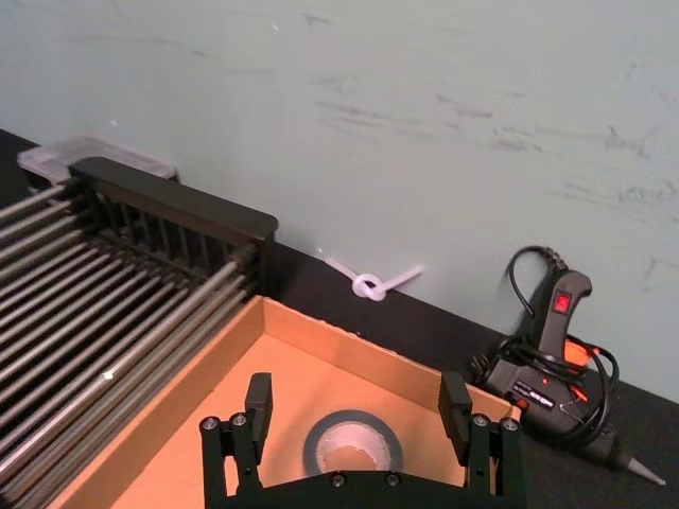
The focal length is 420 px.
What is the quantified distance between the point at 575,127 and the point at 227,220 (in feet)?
0.795

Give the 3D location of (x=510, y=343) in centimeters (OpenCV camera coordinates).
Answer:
(12.1, 5.9, 29.9)

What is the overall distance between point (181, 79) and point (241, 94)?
0.239 feet

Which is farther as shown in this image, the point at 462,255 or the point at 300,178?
the point at 300,178

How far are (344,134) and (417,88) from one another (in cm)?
7.2

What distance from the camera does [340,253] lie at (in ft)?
1.346

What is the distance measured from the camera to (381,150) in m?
0.325

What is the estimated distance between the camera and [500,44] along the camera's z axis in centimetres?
24.5

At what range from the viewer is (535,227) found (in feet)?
0.966

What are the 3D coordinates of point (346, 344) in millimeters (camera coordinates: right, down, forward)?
(3, 62, 309)

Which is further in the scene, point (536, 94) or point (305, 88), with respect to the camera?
point (305, 88)

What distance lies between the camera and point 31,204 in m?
0.344

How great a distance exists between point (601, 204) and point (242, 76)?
0.292 metres

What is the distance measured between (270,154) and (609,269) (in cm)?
29.0

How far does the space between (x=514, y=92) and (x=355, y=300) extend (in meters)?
0.213

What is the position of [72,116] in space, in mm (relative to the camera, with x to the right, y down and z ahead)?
(-340, -183, 522)

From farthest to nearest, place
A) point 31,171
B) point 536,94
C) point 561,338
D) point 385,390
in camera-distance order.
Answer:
point 31,171 → point 385,390 → point 561,338 → point 536,94

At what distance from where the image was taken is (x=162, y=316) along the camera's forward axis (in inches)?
13.65

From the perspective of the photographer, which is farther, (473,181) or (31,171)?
(31,171)

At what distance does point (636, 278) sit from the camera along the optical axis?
277 millimetres

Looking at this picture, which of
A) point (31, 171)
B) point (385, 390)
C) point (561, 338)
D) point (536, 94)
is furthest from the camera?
point (31, 171)

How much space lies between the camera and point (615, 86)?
22.7cm

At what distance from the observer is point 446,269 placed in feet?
1.166
